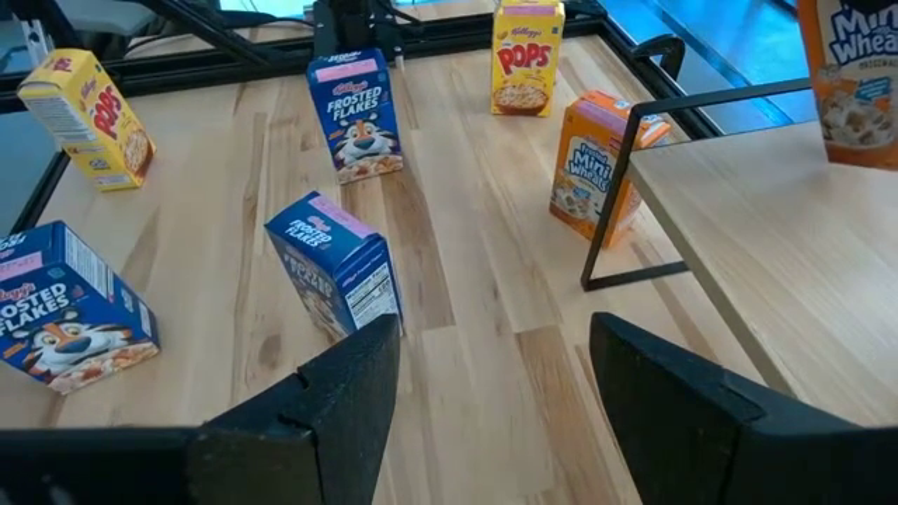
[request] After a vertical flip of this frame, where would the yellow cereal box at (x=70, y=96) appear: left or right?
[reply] left
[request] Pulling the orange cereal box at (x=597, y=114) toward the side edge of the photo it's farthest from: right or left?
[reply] left
